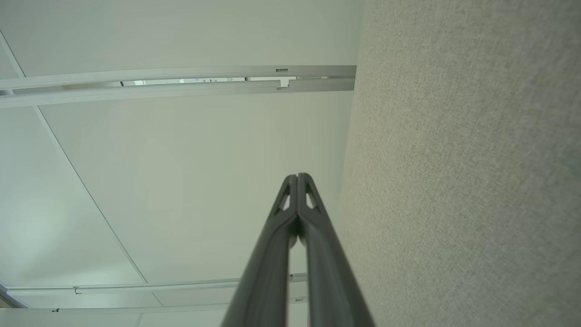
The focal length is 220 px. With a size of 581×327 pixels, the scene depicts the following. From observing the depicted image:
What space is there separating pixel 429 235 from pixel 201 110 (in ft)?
2.296

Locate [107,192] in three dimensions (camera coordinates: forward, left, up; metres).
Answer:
(0.835, 0.700, -0.113)

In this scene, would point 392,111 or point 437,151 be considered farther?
point 392,111

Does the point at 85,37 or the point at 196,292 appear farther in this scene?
the point at 196,292

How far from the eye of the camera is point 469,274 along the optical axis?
0.154 meters

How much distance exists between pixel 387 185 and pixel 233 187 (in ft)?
2.302

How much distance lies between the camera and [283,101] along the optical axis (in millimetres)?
717

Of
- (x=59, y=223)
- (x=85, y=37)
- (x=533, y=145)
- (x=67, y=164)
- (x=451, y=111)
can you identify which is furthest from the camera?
(x=59, y=223)

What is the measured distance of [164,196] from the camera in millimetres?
869

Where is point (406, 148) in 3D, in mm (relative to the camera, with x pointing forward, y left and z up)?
(221, -116, 15)

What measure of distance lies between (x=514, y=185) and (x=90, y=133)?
0.994 meters

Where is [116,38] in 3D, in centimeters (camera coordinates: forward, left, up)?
(59.7, 48.1, 34.7)

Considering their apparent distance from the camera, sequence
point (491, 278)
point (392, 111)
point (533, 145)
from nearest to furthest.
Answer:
point (533, 145) → point (491, 278) → point (392, 111)

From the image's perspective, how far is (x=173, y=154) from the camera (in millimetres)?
783

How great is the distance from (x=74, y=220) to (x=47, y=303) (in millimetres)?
775

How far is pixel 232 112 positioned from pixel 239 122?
0.132 feet

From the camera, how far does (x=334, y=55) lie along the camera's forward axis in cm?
65.9

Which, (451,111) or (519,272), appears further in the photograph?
(451,111)

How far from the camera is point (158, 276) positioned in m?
1.099

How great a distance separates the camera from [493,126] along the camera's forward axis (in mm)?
133

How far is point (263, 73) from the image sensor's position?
0.672m

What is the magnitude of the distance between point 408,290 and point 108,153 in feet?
3.077

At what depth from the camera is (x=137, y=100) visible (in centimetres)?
68.2
